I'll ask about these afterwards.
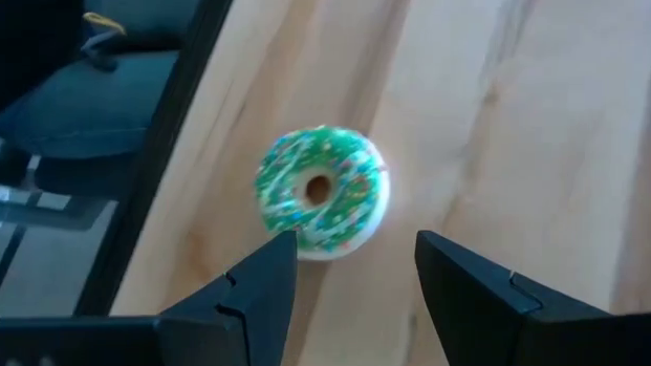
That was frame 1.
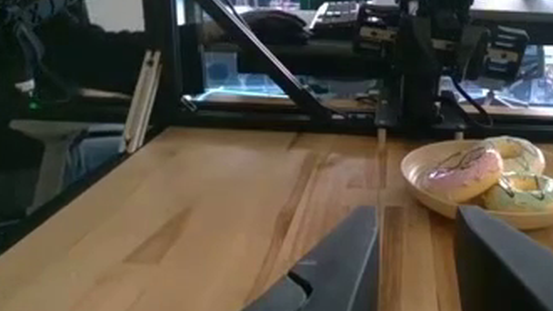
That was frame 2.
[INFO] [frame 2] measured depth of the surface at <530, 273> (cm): 7.0
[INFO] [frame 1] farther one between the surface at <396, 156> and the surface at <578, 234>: surface at <396, 156>
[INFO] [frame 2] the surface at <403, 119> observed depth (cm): 73.9
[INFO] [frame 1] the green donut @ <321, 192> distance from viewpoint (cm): 12.5
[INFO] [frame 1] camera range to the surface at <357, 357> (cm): 12.1
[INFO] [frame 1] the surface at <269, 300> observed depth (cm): 7.3
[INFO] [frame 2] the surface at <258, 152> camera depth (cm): 70.8
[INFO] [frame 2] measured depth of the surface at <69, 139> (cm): 78.5
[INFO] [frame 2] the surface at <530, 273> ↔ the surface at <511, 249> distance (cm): 0.8
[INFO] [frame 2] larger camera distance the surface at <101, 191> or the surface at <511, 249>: surface at <101, 191>
